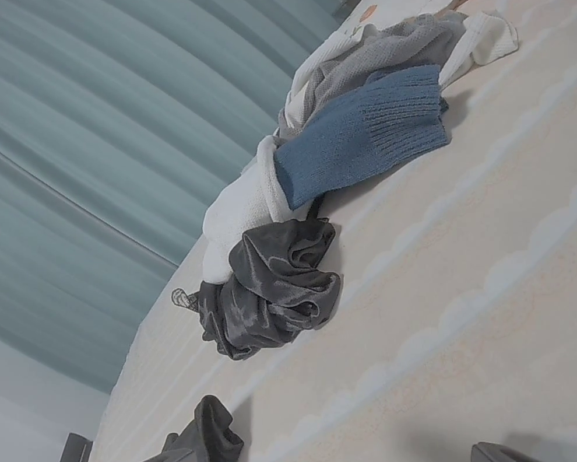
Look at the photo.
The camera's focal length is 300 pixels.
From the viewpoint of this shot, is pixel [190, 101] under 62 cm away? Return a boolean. false
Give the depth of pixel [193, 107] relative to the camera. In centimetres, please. roughly 143.0 cm
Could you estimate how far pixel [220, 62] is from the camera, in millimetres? roughly 1353 mm
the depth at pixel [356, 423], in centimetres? roughly 13.1 cm
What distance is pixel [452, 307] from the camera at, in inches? roughly 5.1 in
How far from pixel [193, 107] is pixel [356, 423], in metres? roughly 1.553 m
